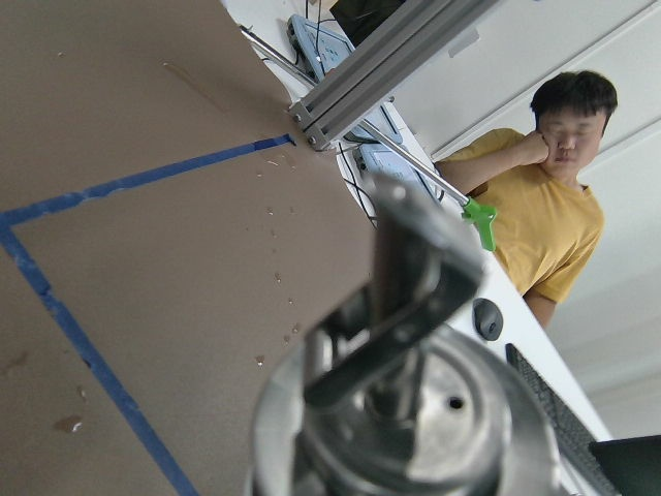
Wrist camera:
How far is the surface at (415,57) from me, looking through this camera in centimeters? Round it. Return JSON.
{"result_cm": 50}

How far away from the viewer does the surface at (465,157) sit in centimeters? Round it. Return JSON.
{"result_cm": 142}

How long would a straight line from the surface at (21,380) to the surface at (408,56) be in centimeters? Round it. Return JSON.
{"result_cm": 45}

